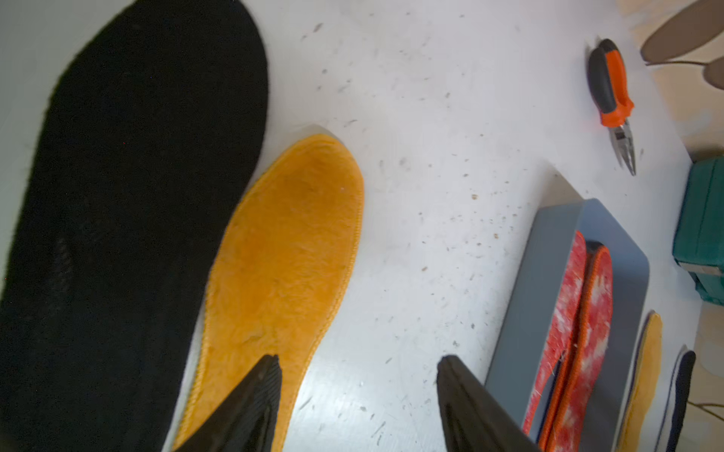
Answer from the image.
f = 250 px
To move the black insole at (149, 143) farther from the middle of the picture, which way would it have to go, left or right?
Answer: Left
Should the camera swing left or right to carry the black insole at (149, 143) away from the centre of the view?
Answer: Right
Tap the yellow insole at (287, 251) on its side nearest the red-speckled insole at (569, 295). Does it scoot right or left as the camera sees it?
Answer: Left
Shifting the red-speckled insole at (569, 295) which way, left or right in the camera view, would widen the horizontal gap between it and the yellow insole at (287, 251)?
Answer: Right
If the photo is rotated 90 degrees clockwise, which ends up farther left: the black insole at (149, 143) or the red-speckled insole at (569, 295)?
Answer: The red-speckled insole
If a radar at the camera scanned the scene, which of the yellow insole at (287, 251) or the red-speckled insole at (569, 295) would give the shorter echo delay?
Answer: The yellow insole
